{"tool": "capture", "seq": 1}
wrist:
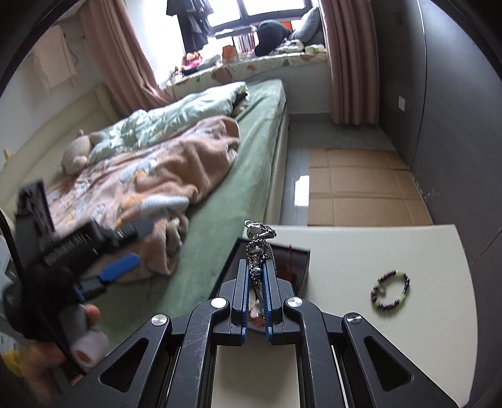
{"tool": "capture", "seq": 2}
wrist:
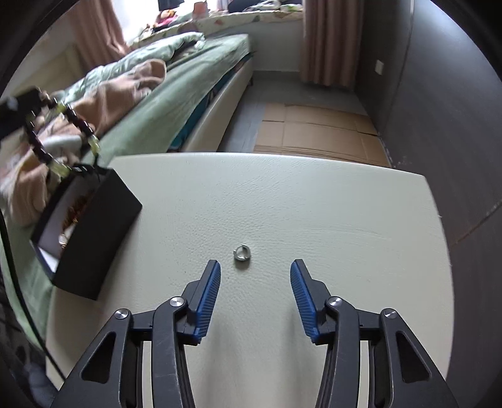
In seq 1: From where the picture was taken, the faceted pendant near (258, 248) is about 5 inches away.
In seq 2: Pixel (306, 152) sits 33 inches from the camera.
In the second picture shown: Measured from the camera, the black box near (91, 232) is 5 inches away.
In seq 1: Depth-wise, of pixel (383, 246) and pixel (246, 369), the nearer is pixel (246, 369).
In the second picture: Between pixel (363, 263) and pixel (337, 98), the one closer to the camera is pixel (363, 263).
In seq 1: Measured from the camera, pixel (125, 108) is 60 inches away.
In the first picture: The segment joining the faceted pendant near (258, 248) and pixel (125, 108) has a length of 91 inches.
